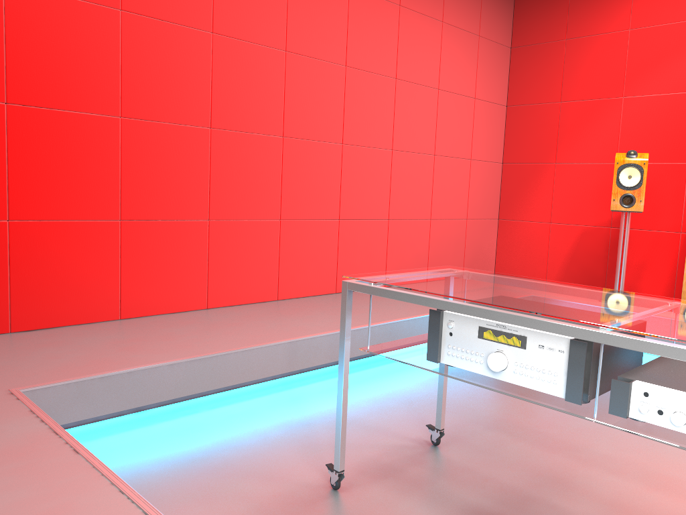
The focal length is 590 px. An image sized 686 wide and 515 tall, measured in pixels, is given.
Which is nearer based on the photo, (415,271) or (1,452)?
(1,452)

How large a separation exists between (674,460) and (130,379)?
205cm

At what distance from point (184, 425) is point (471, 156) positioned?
348 centimetres

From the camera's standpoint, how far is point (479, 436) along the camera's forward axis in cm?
236

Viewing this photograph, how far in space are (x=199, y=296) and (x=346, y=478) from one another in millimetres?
1637

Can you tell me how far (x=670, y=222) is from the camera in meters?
4.35

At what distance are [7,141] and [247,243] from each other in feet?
4.42

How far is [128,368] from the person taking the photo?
7.26ft

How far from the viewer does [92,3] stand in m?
2.73

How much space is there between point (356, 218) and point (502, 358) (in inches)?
107

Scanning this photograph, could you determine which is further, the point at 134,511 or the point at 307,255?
the point at 307,255

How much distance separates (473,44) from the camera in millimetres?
4816

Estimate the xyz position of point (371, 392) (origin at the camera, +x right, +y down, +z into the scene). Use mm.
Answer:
(135, 641, 2821)

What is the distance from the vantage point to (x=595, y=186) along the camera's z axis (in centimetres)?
474

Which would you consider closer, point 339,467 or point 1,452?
point 1,452

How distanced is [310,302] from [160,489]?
1.94m

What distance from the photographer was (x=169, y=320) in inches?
119

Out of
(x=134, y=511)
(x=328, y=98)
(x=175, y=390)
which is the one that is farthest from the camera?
(x=328, y=98)

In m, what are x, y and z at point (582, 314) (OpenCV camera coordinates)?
(0.55, 0.13, 1.35)

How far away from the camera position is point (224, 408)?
2535 mm

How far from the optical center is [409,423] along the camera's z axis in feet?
8.08

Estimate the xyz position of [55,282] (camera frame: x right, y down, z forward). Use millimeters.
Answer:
(-1331, 116, 2754)

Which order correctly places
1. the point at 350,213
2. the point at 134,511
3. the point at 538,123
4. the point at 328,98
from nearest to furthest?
the point at 134,511 → the point at 328,98 → the point at 350,213 → the point at 538,123
